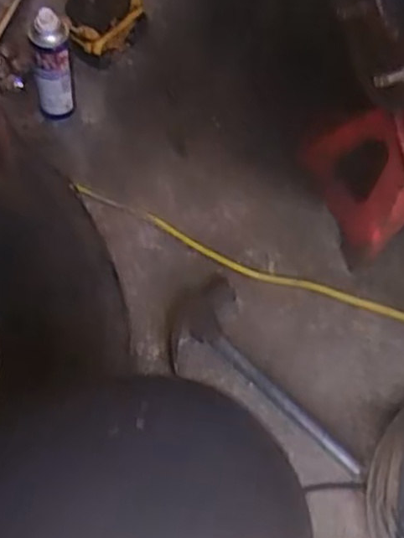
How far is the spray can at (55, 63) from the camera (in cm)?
85.1
